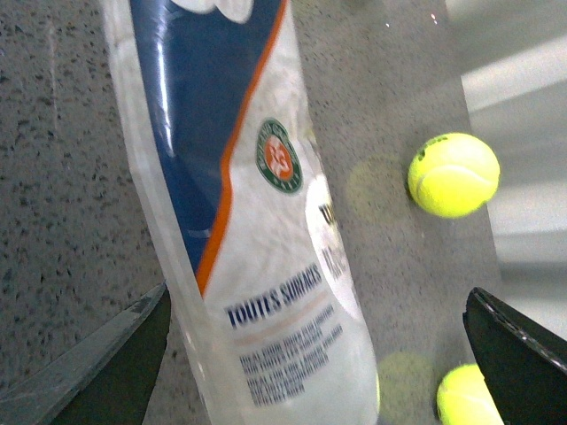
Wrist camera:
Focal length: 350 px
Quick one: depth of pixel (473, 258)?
37.8 cm.
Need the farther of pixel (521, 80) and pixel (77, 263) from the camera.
Pixel (521, 80).
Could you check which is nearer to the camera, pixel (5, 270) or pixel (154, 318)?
Pixel (154, 318).
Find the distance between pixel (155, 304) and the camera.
9.0 cm.
